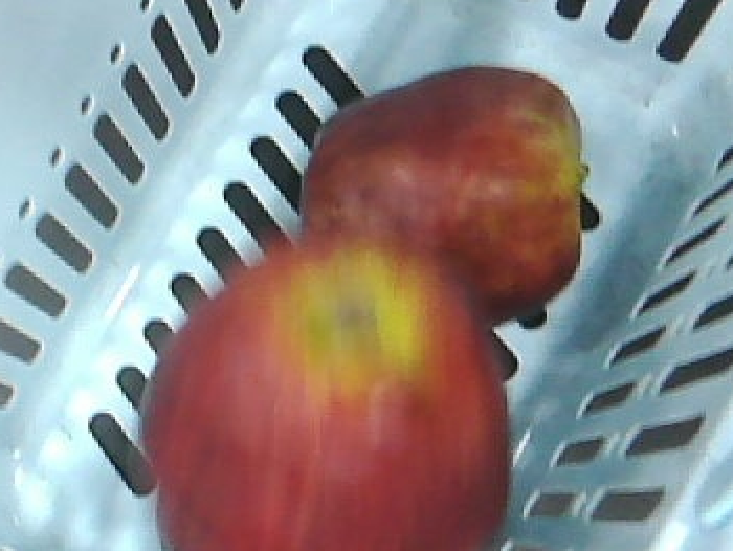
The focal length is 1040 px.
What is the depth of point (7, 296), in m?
0.28
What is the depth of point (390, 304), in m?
0.21
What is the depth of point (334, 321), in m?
0.20
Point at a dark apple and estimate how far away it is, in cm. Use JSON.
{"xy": [323, 432], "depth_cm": 20.1}
